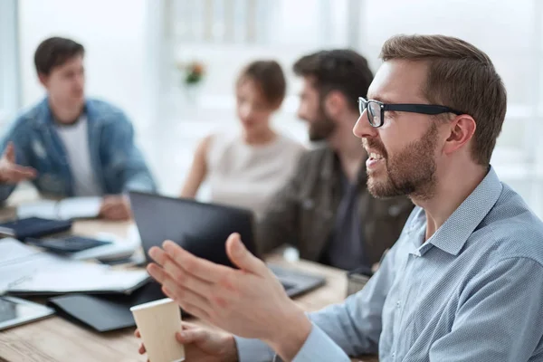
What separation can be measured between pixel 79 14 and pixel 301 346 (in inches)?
117

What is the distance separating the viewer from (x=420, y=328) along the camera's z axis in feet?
3.58

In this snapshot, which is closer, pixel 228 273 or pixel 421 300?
pixel 228 273

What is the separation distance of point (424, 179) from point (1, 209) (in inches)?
76.7

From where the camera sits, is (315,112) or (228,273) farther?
(315,112)

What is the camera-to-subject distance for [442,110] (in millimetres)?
1132

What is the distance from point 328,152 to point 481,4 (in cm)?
184

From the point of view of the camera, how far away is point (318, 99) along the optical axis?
8.27 ft

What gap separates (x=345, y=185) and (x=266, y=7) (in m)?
2.22

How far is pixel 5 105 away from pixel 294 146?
1.74m

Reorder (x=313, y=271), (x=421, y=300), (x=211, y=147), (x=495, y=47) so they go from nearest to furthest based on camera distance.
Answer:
(x=421, y=300)
(x=313, y=271)
(x=211, y=147)
(x=495, y=47)

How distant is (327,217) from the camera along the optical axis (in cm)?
239

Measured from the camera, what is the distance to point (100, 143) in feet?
9.32

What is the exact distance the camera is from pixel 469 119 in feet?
3.70

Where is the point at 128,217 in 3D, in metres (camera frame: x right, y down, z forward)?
(-0.57, 0.15, 2.46)

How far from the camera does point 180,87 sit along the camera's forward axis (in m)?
4.23

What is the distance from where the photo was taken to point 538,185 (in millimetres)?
3801

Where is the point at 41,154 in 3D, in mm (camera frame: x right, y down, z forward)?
(-1034, -120, 2768)

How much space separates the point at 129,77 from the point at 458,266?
336 centimetres

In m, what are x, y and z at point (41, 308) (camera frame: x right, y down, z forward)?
(-0.56, 0.31, 1.51)

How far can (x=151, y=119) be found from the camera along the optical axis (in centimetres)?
421

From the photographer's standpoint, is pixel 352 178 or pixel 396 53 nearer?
pixel 396 53

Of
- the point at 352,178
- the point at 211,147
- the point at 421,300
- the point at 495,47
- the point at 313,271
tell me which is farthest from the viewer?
the point at 495,47
